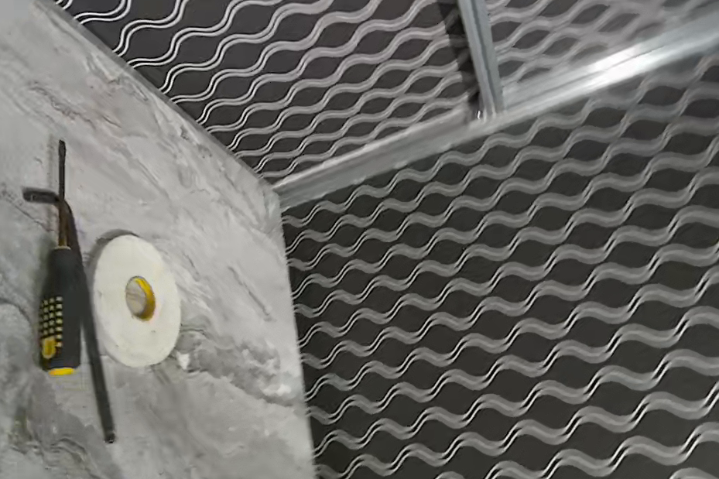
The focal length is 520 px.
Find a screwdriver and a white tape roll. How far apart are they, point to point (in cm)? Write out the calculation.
Screwdriver: at (65, 310), depth ≈ 40.0 cm
White tape roll: at (137, 297), depth ≈ 51.0 cm
Difference across the image ≈ 1.6 cm
Depth difference = 51.0 - 40.0 = 11.0 cm
Straight-line distance = √(difference across the image² + depth difference²) = √(1.6² + 11.0²) = 11.1 cm
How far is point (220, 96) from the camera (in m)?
0.73
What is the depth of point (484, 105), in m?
0.81
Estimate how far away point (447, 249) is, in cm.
82.2
